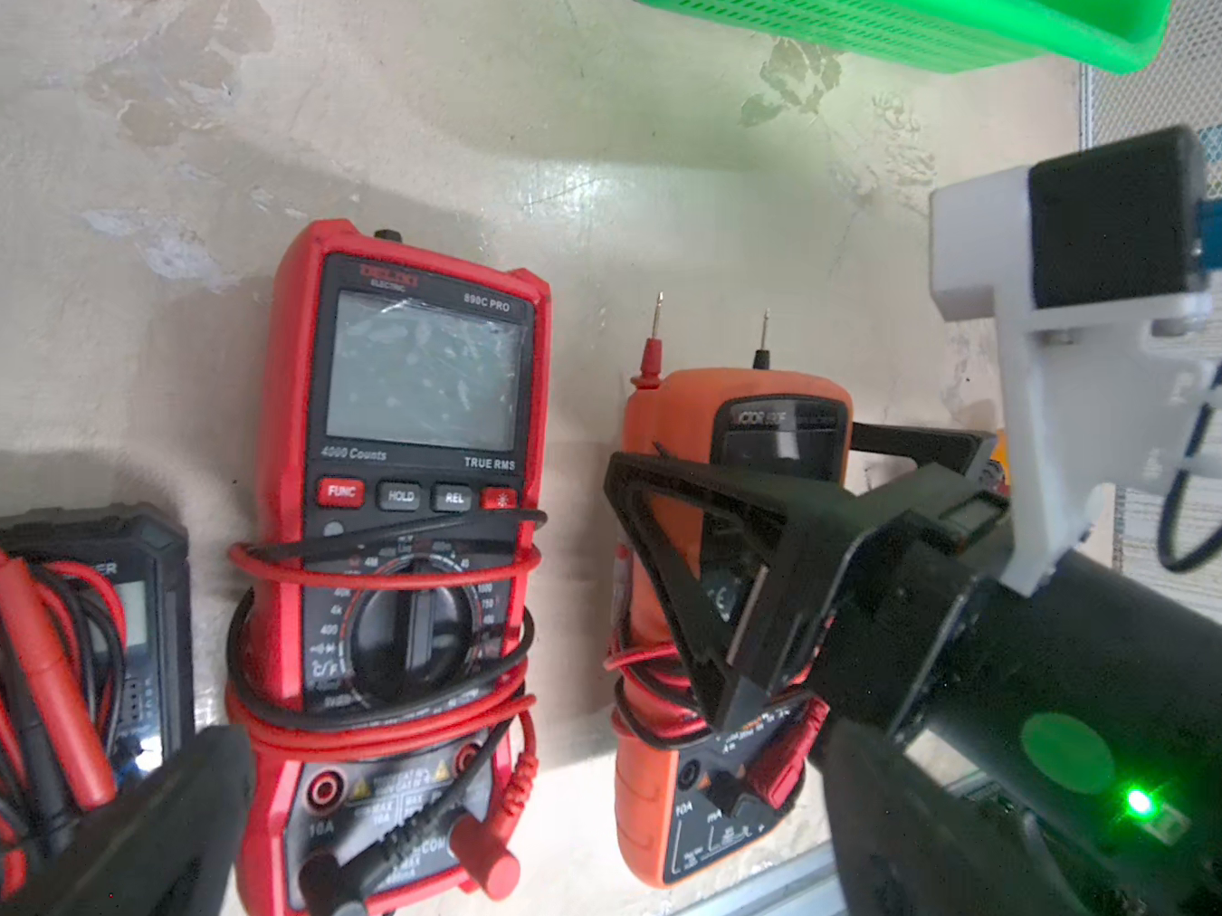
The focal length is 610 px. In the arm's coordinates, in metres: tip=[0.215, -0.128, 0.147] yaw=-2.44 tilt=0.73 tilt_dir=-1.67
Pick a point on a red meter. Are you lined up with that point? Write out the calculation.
Red meter: pixel (404, 542)
Where the gripper would land if lowered vertically: (379, 617)
Error right in the picture ≈ 0.006 m
Error up in the picture ≈ 0.018 m
Picture right, in the arm's axes = (cos(yaw), sin(yaw)) = (cos(-2.44), sin(-2.44)) = (-0.764, -0.645)
Picture up, in the arm's axes = (-sin(yaw), cos(yaw)) = (0.645, -0.764)
Move = error right × picture right + error up × picture up = 0.006 × (-0.764, -0.645) + 0.018 × (0.645, -0.764) = (0.007, -0.018) m
Goal = tip + move = (0.215, -0.128) + (0.007, -0.018) = (0.222, -0.146) m
Distance to move = √(0.007² + (-0.018)²) = 0.019 m
Lined up (within 0.02 m)? 0.019 < 0.02, so yes
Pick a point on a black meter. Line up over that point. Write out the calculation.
Black meter: pixel (134, 551)
Where the gripper would land if lowered vertically: (379, 617)
Error right in the picture ≈ -0.055 m
Error up in the picture ≈ 0.019 m
Picture right, in the arm's axes = (cos(yaw), sin(yaw)) = (cos(-2.44), sin(-2.44)) = (-0.764, -0.645)
Picture up, in the arm's axes = (-sin(yaw), cos(yaw)) = (0.645, -0.764)
Move = error right × picture right + error up × picture up = -0.055 × (-0.764, -0.645) + 0.019 × (0.645, -0.764) = (0.054, 0.021) m
Goal = tip + move = (0.215, -0.128) + (0.054, 0.021) = (0.269, -0.107) m
Distance to move = √(0.054² + 0.021²) = 0.058 m
Lined up before the move (within 0.02 m)? 0.058 ≥ 0.02, so no
